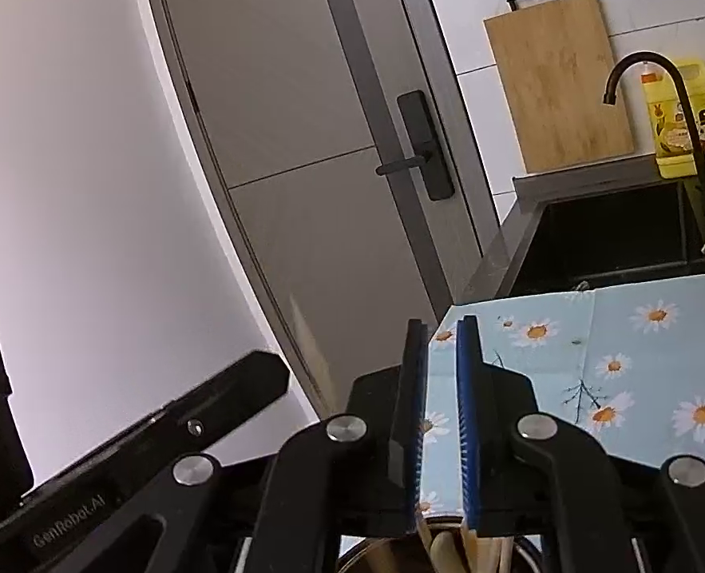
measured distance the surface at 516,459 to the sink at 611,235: 101.2 centimetres.
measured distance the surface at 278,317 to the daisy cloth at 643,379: 145.7 centimetres.
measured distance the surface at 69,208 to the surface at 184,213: 42.4 centimetres.
